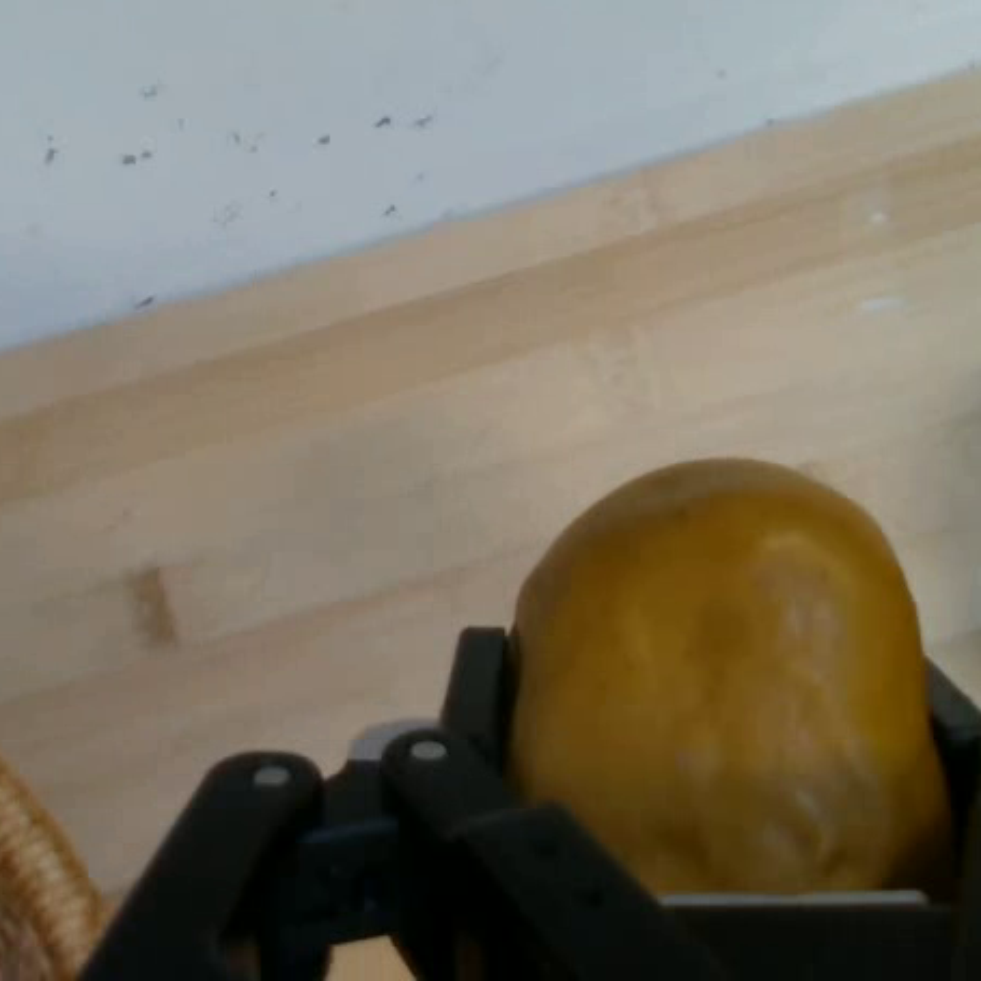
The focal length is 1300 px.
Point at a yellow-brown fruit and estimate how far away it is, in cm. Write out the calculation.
Pixel: (736, 682)
Endpoints: (515, 679), (924, 673)
Size in the image = √((924 - 515)² + (679 - 673)²) = 409 px
Actual size ≈ 4.7 cm
Distance from the camera = focal length · actual size / size in the image = 1300 · 4.7 / 409 = 14.9 cm
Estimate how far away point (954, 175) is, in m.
0.339
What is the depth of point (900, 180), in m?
0.340
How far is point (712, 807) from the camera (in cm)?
13.7
